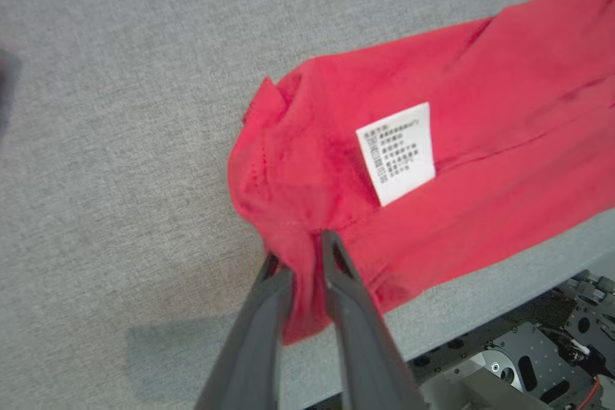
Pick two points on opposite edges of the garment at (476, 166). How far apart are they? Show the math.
True size ≈ 13.9 cm
Endpoints: (432, 31), (506, 257)
Apparent size = sqrt((506 - 432)^2 + (257 - 31)^2) = 238 px
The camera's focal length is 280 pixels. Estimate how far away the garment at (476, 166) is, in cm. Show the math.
Distance = focal length * true size / apparent size = 280 * 13.9 / 238 = 16.4 cm
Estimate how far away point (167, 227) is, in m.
0.14
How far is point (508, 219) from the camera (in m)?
0.17
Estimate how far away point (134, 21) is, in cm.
12.9
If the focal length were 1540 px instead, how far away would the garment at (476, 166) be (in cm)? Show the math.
Distance = focal length * true size / apparent size = 1540 * 13.9 / 238 = 89.9 cm
